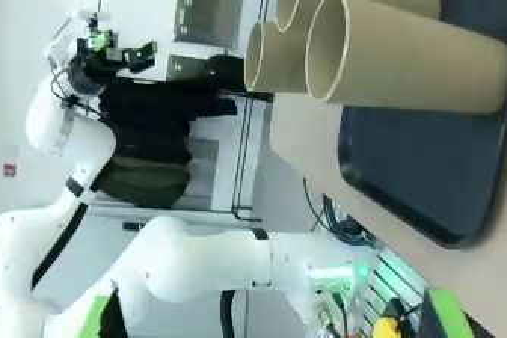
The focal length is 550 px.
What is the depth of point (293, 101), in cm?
100.5
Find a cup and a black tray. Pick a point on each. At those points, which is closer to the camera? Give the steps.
Cup: at (373, 56), depth ≈ 37.5 cm
Black tray: at (430, 166), depth ≈ 53.4 cm
Compare the depths: 37.5 < 53.4
Answer: cup
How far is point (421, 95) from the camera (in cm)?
40.9
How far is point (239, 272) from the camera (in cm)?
96.1
